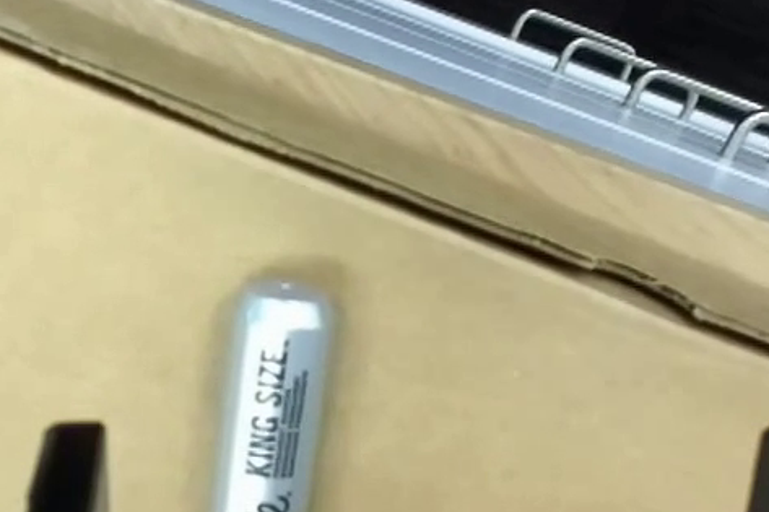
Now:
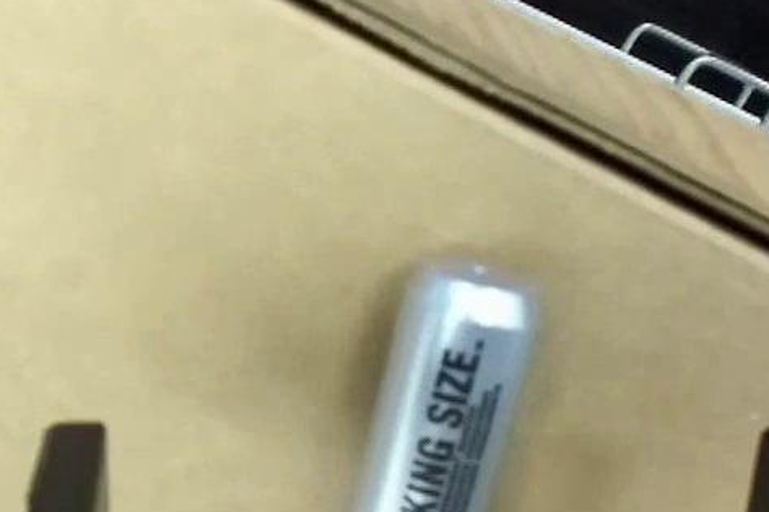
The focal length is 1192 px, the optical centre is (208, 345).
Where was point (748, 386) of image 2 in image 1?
[505, 351]
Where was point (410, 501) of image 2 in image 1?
[251, 464]
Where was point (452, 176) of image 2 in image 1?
[260, 217]
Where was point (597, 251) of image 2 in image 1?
[376, 262]
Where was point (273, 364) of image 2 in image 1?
[144, 371]
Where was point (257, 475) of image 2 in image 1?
[143, 457]
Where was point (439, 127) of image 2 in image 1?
[246, 182]
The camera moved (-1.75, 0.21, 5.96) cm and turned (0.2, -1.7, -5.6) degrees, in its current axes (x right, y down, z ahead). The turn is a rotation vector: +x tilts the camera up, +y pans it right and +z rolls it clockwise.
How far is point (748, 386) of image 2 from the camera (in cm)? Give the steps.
In image 1: (505, 351)
Lens distortion: small
Without the rotation = (505, 351) rotated by (-0.2, 1.7, 5.6) degrees = (541, 386)
Shift in x = 541 - 748 = -207 px
Pixels from centre = 541 - 208 = 333 px
Depth = (focal length × move right - pixels from centre × move ahead) / shift = (1192 × (-1.75) - 333 × 5.96) / (-207) = (-2086 - 1984.68) / (-207) = -4070.68 / (-207) = 19.7 cm
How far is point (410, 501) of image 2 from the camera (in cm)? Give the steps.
In image 1: (251, 464)
Lens distortion: small
Without the rotation = (251, 464) rotated by (-0.2, 1.7, 5.6) degrees = (274, 474)
Shift in x = 274 - 410 = -136 px
Pixels from centre = 274 - 208 = 66 px
Depth = (focal length × move right - pixels from centre × move ahead) / shift = (1192 × (-1.75) - 66 × 5.96) / (-136) = (-2086 - 393.36) / (-136) = -2479.36 / (-136) = 18.2 cm
